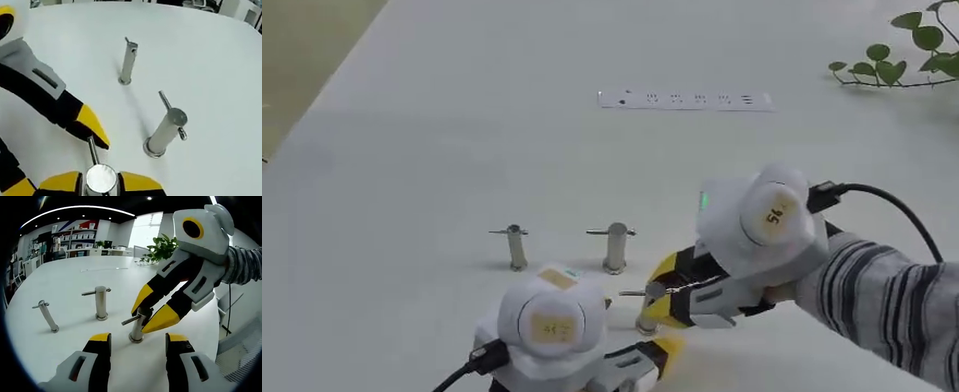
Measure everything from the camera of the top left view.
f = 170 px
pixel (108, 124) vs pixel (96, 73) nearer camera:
pixel (108, 124)
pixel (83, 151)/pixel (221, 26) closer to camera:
pixel (83, 151)
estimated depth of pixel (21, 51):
12.1 centimetres
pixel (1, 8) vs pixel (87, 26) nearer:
pixel (1, 8)
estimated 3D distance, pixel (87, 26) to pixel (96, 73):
15.5 centimetres
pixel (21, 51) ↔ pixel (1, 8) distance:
6.5 centimetres
